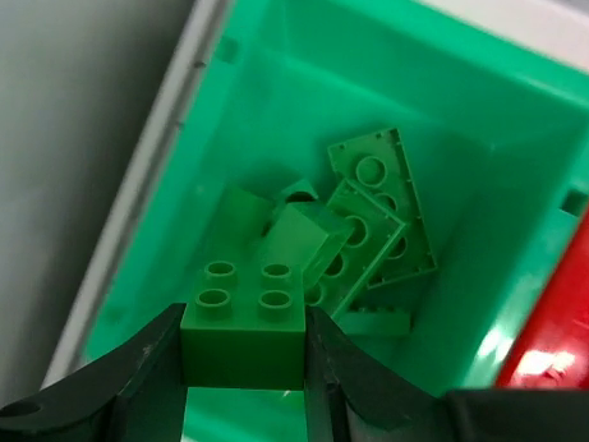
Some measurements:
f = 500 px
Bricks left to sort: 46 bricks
How far does the camera sit from the green four-stud brick at (243, 325)? (Unit: m)
0.122 metres.
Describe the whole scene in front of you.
My dark gripper fingers are at the bottom of the view with a green studded brick between them. Below is a green bin holding a small pile of green bricks, some with their hollow undersides showing. A grey surface lies to the left, and part of something red shows at the right edge.
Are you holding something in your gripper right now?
Yes, I am.
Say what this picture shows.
A black gripper holds a green toy brick above a green bin with more green bricks inside.
Does pixel (102, 420) fall at a range of less than 0.03 metres from the camera? (Y/N)
N.
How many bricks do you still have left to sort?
I have 46 bricks left to sort.
